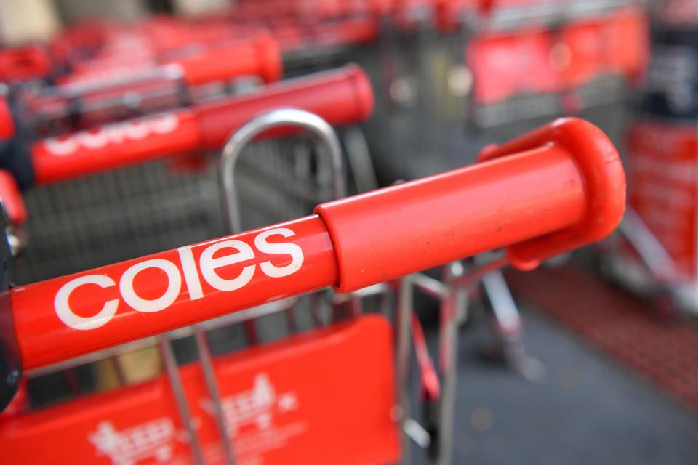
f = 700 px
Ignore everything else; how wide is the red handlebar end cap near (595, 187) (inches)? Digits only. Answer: 1.9
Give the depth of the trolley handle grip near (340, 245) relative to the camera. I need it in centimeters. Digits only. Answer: 23.9
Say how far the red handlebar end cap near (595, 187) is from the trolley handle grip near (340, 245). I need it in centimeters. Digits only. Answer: 9.3
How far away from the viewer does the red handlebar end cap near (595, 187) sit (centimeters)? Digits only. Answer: 24.8
